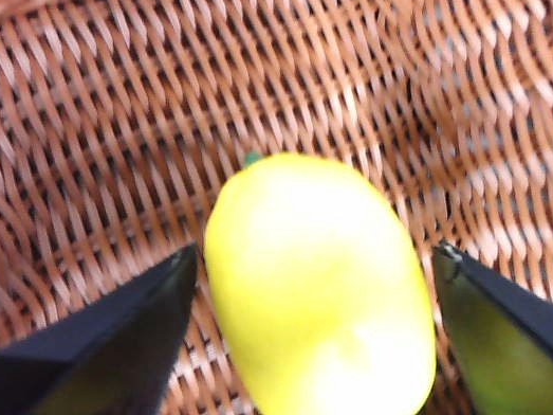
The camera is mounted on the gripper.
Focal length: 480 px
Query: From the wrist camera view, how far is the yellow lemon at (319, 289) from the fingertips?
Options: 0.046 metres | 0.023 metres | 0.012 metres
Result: 0.012 metres
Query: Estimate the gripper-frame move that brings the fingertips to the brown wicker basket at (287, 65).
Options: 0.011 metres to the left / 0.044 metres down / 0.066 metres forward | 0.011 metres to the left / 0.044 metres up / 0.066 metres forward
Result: 0.011 metres to the left / 0.044 metres up / 0.066 metres forward
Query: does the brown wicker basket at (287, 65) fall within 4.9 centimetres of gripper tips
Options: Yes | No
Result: No
